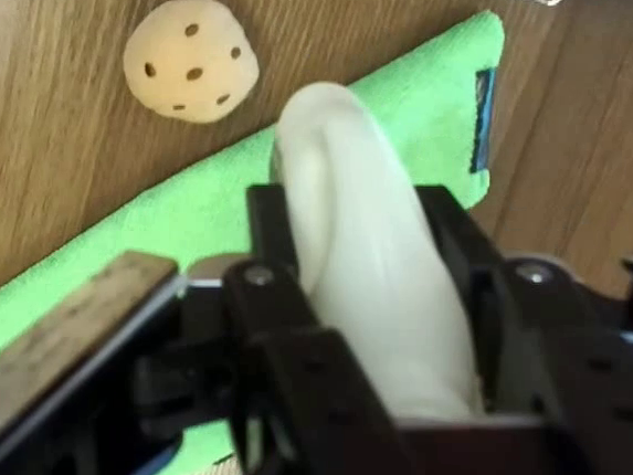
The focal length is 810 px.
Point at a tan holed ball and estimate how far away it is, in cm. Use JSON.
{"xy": [190, 59], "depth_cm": 31.3}
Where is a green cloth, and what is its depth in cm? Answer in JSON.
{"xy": [180, 224], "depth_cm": 36.0}
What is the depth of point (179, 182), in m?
0.356
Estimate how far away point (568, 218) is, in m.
0.388
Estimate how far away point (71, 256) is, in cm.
36.8
